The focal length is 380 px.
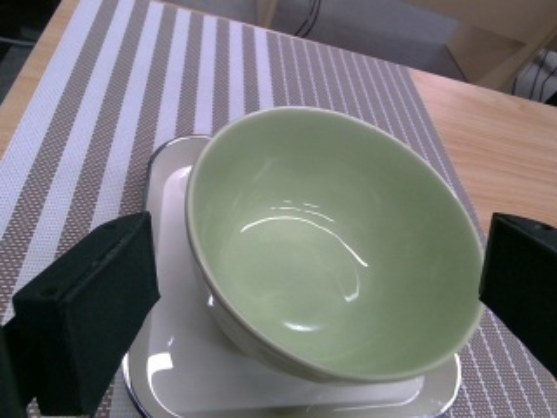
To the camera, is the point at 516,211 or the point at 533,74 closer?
the point at 516,211

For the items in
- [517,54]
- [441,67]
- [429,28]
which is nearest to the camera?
[517,54]

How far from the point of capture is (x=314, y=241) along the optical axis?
0.208 m

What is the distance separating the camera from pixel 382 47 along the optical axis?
176.9cm

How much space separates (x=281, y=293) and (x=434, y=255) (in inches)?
2.94

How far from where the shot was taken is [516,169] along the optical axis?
33.2 centimetres

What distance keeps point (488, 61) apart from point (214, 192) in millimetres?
2102

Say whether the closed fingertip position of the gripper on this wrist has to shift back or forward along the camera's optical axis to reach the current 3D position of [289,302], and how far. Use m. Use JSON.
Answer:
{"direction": "forward", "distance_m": 0.074}

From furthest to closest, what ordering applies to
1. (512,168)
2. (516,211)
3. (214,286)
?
(512,168) > (516,211) > (214,286)

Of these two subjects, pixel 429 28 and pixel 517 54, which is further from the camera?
pixel 429 28

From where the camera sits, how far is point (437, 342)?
0.436 ft

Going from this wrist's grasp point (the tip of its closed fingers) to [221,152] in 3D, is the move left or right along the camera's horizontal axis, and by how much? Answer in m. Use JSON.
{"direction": "left", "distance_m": 0.034}

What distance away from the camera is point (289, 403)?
16.1cm

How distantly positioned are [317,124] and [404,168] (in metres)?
0.047

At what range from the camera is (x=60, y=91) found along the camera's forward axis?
9.01 inches

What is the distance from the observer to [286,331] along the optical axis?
0.576ft

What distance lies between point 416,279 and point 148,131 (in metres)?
0.173

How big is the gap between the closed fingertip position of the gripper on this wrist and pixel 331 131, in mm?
84

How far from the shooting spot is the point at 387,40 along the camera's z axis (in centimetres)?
182.5

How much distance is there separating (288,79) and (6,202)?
0.214 m

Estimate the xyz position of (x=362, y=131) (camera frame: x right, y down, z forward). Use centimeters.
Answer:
(4.1, -3.8, 18.2)

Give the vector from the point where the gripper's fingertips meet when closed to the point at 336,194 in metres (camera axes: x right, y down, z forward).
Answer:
(0.020, -0.015, 0.090)

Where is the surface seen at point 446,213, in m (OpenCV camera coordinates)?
(0.076, 0.002, 0.169)

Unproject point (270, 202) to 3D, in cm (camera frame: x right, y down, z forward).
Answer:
(-0.4, -0.3, 19.9)

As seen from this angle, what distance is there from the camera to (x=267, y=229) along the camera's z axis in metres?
0.200

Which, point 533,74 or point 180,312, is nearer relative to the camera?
point 180,312

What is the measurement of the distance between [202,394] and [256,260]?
0.065 meters
